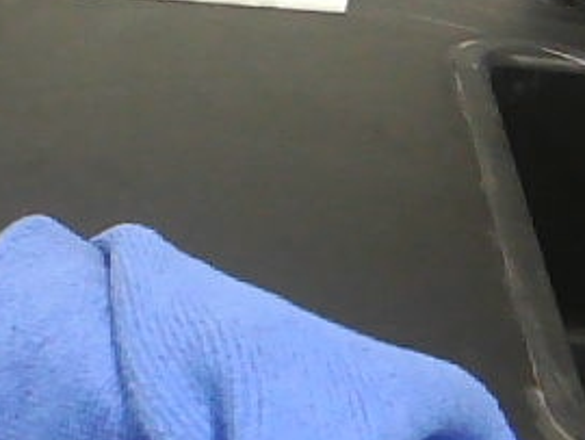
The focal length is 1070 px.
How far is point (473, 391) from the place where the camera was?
132mm

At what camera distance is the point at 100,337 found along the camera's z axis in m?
0.13

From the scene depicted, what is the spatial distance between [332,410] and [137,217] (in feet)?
1.71

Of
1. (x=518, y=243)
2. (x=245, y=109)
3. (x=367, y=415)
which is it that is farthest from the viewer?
(x=245, y=109)

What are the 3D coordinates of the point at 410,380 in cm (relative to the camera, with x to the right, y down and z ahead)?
(1.3, 1.8, 12.1)

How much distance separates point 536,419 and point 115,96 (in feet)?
1.19

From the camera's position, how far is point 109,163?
664mm

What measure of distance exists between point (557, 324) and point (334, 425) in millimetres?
500

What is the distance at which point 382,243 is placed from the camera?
629 millimetres

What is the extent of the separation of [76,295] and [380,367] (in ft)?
0.14

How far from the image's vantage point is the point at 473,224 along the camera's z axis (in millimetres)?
654

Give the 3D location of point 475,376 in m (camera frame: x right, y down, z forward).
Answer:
(0.093, 0.080, 0.548)

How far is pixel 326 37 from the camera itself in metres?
0.83

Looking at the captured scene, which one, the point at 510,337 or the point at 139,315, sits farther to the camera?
the point at 510,337

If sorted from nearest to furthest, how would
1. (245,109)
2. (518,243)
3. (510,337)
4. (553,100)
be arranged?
(510,337)
(518,243)
(245,109)
(553,100)

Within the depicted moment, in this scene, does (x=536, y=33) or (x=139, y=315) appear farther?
(x=536, y=33)

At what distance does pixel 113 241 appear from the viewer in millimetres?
143

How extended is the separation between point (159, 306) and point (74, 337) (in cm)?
1.3

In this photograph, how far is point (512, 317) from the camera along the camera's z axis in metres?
0.59

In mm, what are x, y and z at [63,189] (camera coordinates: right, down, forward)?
(-137, -18, 638)

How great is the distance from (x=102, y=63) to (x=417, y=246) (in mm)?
277

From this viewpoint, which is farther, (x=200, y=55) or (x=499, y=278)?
(x=200, y=55)

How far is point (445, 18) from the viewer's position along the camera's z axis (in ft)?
2.90
